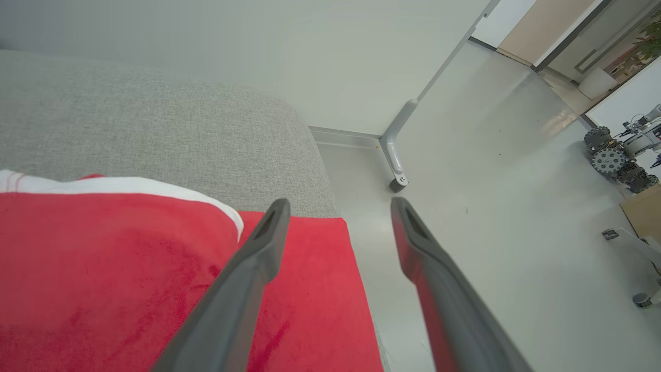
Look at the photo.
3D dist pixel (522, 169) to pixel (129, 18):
193.4 centimetres
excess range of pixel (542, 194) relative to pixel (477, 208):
29.9 centimetres
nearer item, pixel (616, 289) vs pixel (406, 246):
Pixel (406, 246)
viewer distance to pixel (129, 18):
45.7 centimetres
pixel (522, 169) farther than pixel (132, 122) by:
135.0 centimetres
